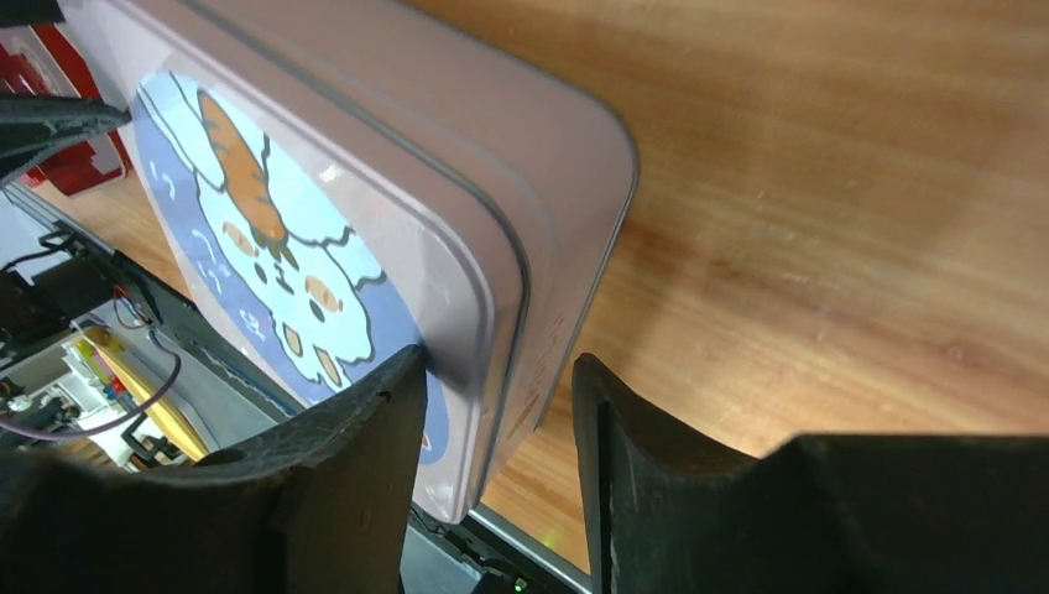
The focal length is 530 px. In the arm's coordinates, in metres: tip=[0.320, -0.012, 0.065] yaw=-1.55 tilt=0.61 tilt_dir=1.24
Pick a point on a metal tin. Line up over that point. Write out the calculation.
Metal tin: pixel (387, 178)
Going straight down, the gripper lands at: (498, 358)
Error right in the picture ≈ -0.018 m
Error up in the picture ≈ 0.056 m
Picture right, in the arm's axes = (cos(yaw), sin(yaw)) = (cos(-1.55), sin(-1.55)) = (0.021, -1.000)
Picture up, in the arm's axes = (-sin(yaw), cos(yaw)) = (1.000, 0.021)
Move = error right × picture right + error up × picture up = -0.018 × (0.021, -1.000) + 0.056 × (1.000, 0.021) = (0.056, 0.019) m
Goal = tip + move = (0.320, -0.012) + (0.056, 0.019) = (0.376, 0.007) m
Length of the move = √(0.056² + 0.019²) = 0.059 m
Lined up already (within 0.02 m)? 0.059 ≥ 0.02, so no
